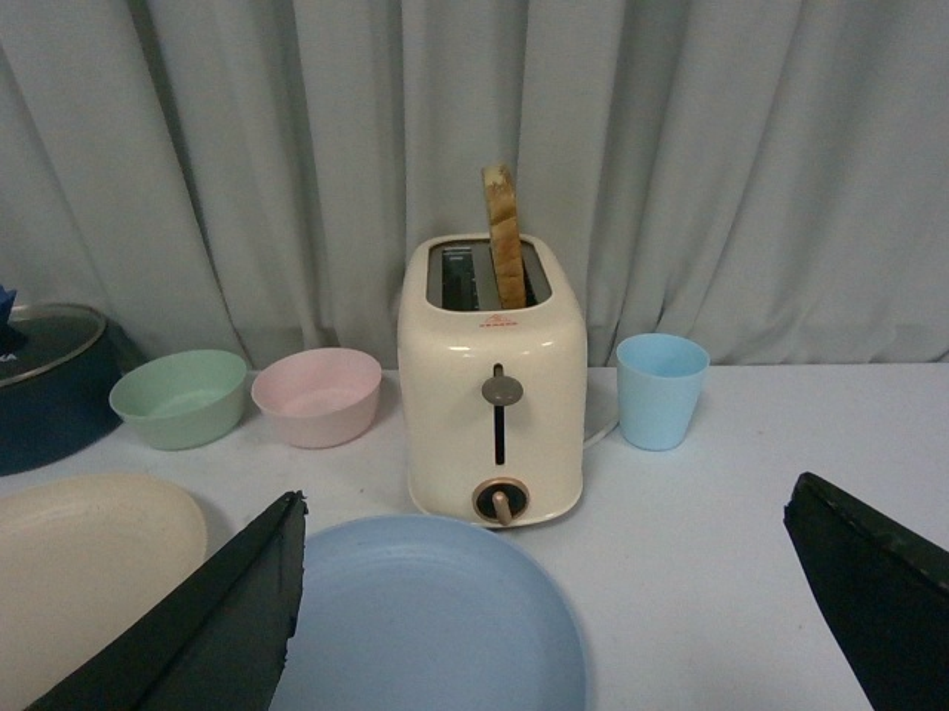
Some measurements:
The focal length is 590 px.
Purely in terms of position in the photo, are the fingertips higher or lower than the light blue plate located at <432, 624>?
higher
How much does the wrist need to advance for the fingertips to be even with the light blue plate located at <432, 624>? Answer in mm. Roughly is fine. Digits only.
158
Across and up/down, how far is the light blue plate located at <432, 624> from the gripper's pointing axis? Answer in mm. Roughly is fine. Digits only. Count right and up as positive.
[-35, -253]
